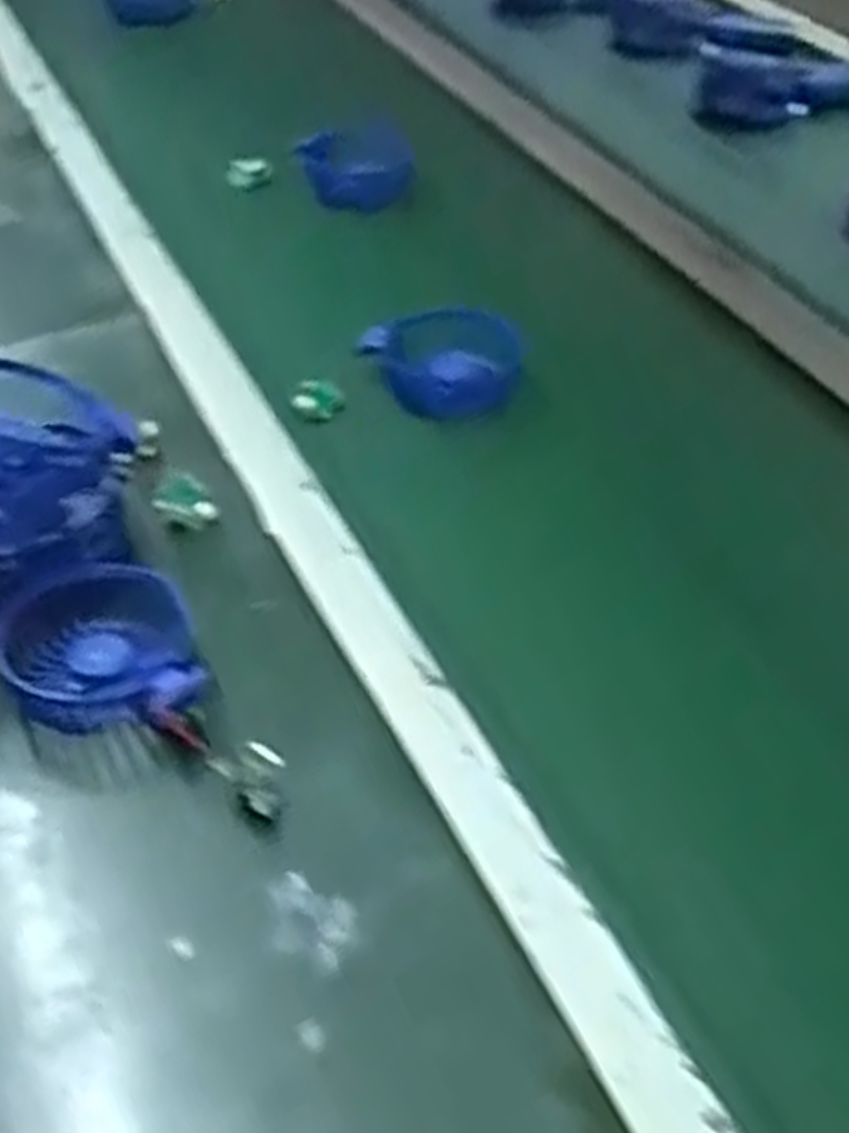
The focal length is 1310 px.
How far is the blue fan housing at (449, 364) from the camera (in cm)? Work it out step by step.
Opposite edges: (356, 349), (523, 350)
Actual size ≈ 10.6 cm
Size in the image = √((523 - 356)² + (350 - 349)²) = 167 px
Depth = focal length · actual size / size in the image = 1310 · 10.6 / 167 = 83.1 cm
